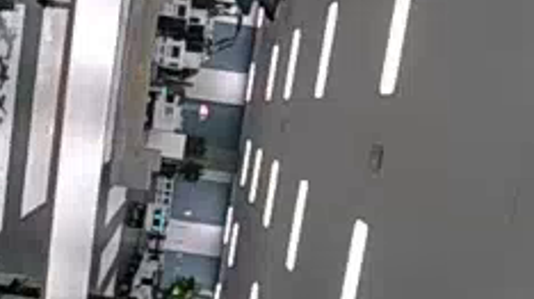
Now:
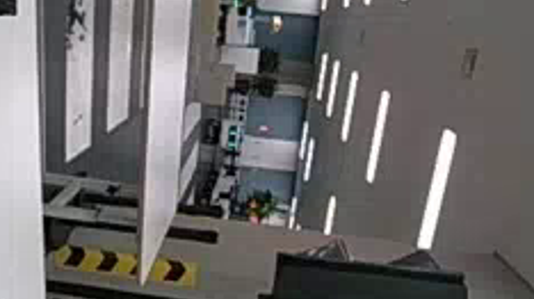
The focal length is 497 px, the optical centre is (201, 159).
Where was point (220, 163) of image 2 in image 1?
[144, 247]
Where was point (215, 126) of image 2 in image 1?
[140, 209]
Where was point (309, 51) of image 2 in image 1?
[234, 138]
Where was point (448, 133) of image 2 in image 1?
[360, 224]
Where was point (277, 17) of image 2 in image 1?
[204, 105]
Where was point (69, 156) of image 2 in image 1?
out of view
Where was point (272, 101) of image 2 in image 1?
[197, 186]
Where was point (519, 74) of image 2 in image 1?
[418, 172]
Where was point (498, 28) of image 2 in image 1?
[399, 130]
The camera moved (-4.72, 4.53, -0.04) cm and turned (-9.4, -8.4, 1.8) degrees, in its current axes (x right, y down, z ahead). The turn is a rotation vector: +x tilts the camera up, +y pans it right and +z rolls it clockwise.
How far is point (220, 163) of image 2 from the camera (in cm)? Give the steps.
In image 1: (144, 247)
Lens distortion: small
Corrected for the turn = (144, 247) rotated by (9.4, 8.4, -1.8) degrees = (219, 165)
Parallax in y = 165 − 163 = 2 px, too small to triangulate
Depth by eye ≈ 1255.5 cm
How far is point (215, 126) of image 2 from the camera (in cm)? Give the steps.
In image 1: (140, 209)
Lens distortion: small
Corrected for the turn = (140, 209) rotated by (9.4, 8.4, -1.8) degrees = (214, 128)
Parallax in y = 128 − 126 = 2 px, too small to triangulate
Depth by eye ≈ 1182.8 cm
